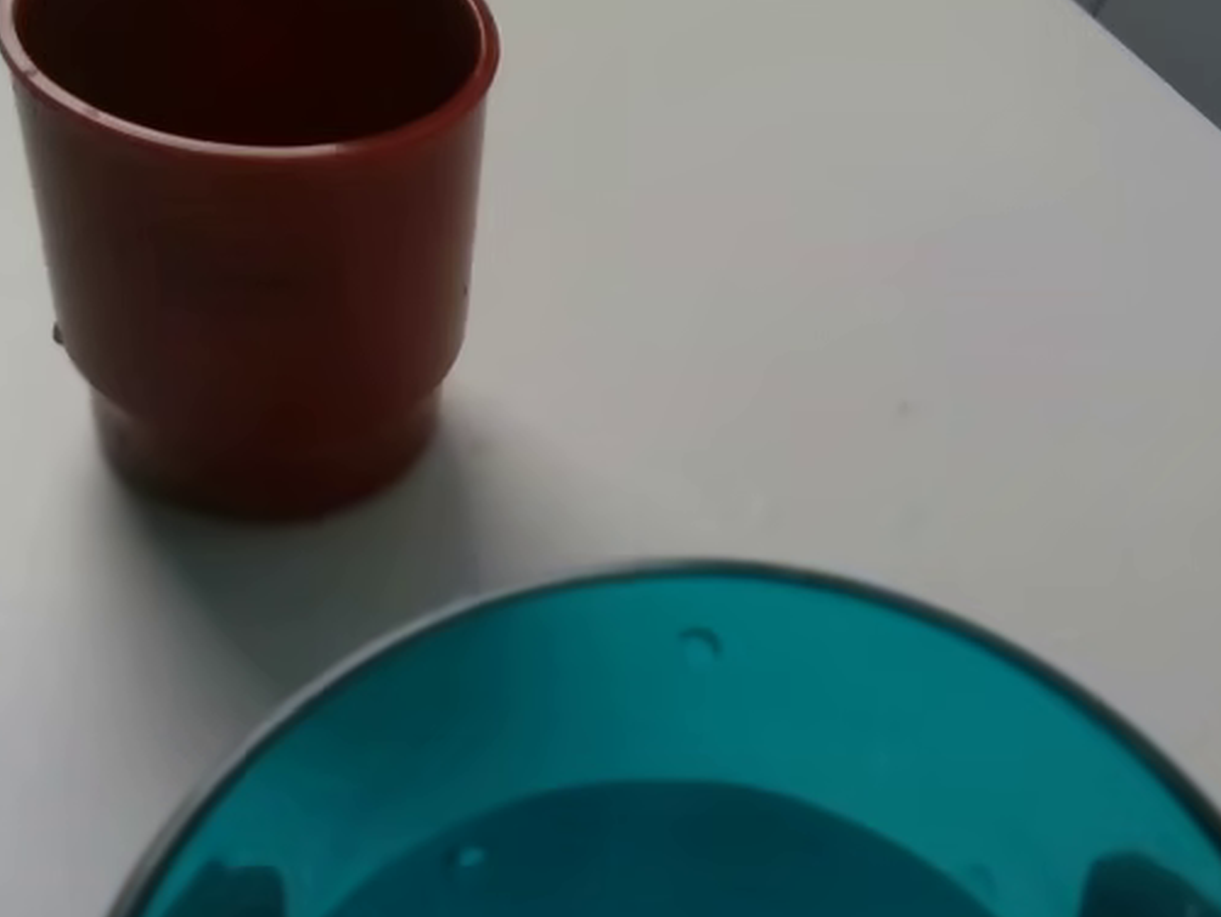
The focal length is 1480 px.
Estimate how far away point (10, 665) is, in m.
0.263
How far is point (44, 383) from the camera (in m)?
0.306
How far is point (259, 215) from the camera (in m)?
0.230
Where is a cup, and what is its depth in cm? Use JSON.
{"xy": [254, 103], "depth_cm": 29.6}
